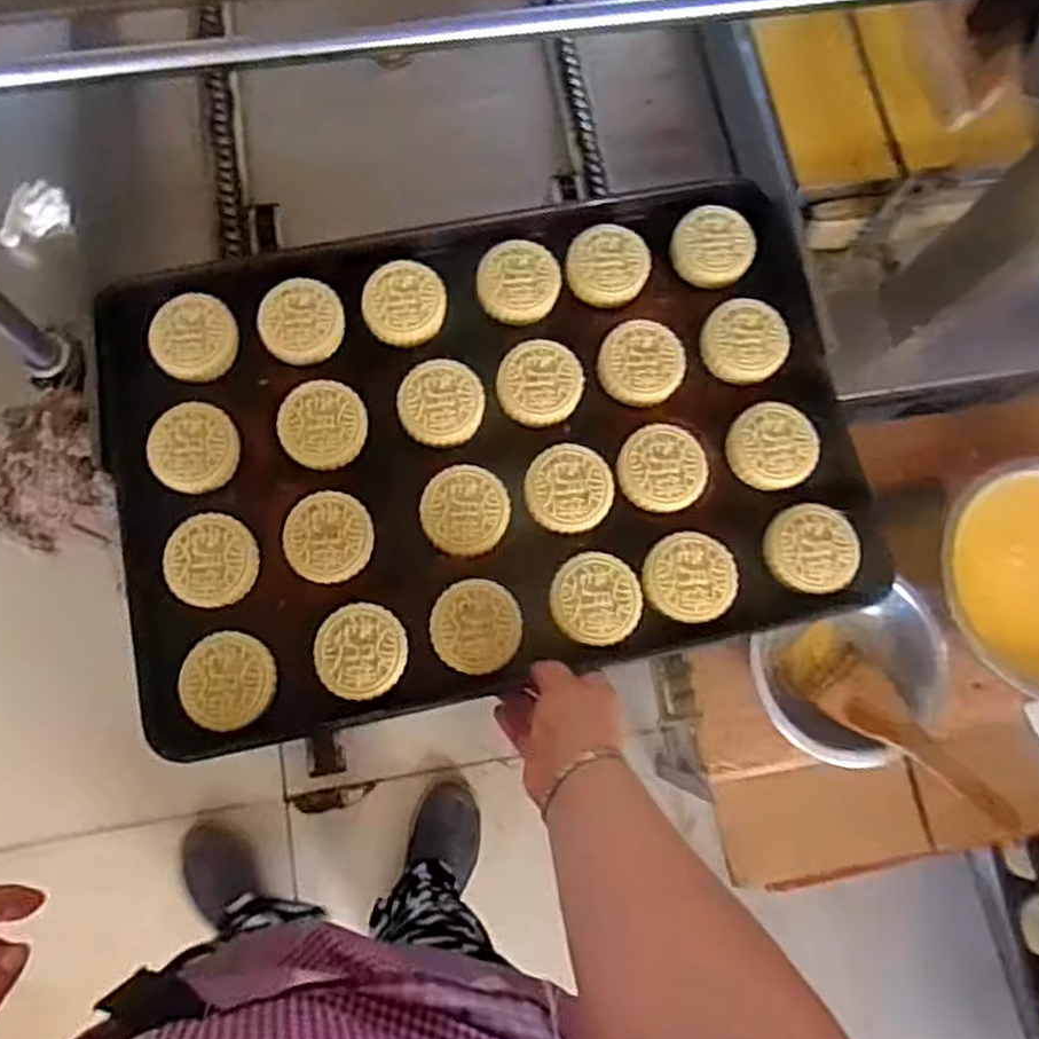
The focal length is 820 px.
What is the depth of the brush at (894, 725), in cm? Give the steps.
Edge pixels: (801, 629), (1016, 824)
Actual size across the line of sight ≈ 26.4 cm
Apparent size = √((1016 − 801)² + (824 − 629)²) = 290 px
Depth = focal length × actual size / apparent size = 820 × 26.4 / 290 = 74.6 cm
